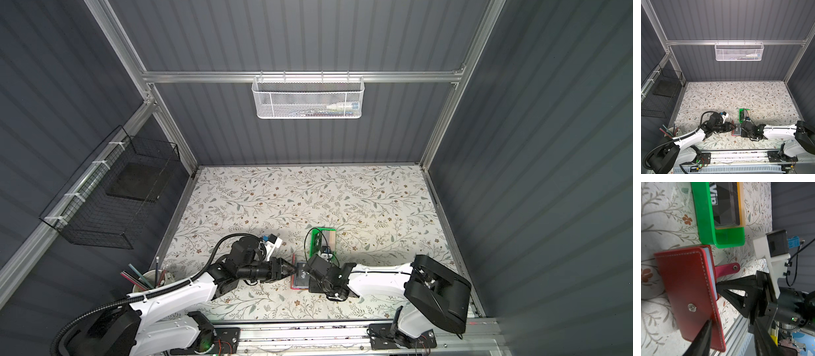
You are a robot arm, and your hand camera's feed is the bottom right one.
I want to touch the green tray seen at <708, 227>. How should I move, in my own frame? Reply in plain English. Move 32 mm left, 76 mm up and 84 mm forward.
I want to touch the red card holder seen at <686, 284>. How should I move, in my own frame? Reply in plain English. Move 44 mm left, 32 mm up and 19 mm forward.
